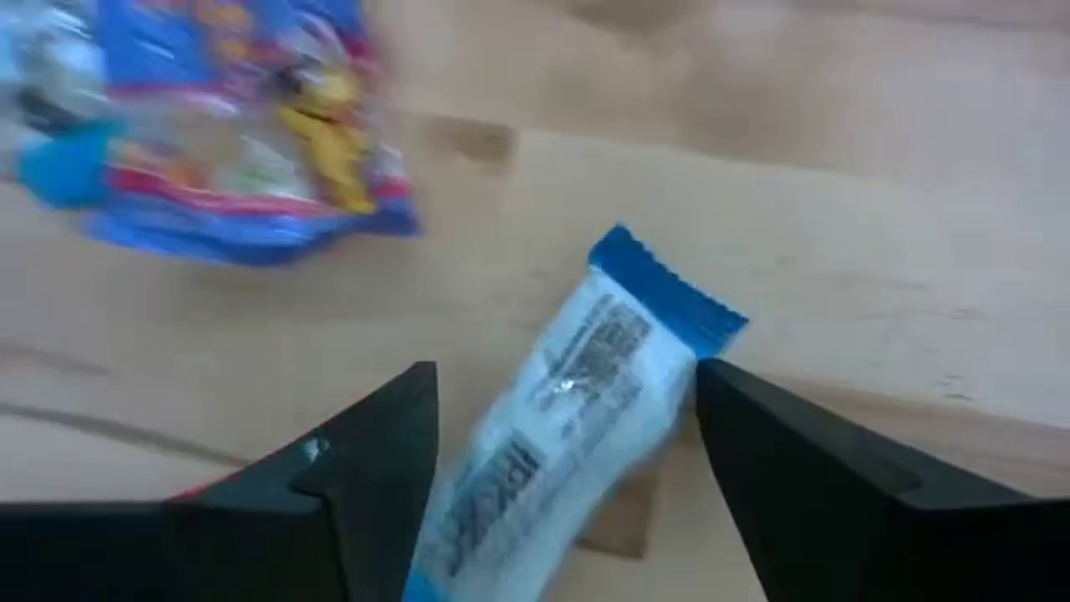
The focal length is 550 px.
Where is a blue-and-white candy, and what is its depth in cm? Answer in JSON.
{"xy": [577, 402], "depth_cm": 10.6}
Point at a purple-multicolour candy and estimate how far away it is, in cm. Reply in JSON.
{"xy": [218, 116], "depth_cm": 12.2}
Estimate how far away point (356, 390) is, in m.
0.123
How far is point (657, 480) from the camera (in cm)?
11.5
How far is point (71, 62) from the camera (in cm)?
12.3
